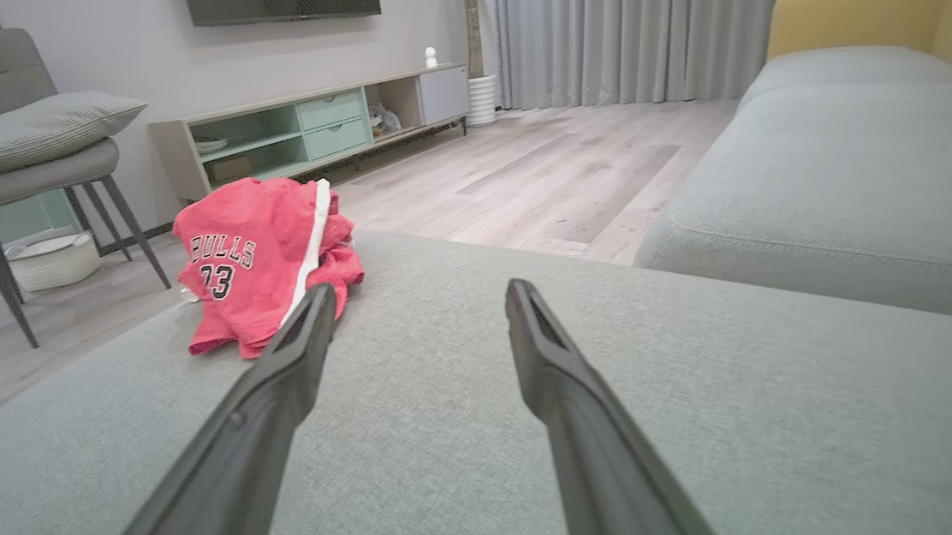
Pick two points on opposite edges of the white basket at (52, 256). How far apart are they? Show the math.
Real size: about 19.8 cm
Edges: (48, 239), (59, 287)
Size in the image = sqrt((59 - 48)^2 + (287 - 239)^2) = 49 px
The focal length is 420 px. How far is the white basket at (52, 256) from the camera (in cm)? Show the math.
Distance from the camera = focal length * real size / size in the image = 420 * 19.8 / 49 = 169.7 cm
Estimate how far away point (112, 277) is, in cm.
163.4
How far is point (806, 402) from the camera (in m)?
0.21
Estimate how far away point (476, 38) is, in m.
3.12
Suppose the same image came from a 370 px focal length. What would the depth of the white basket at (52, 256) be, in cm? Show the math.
Distance from the camera = focal length * real size / size in the image = 370 * 19.8 / 49 = 149.5 cm
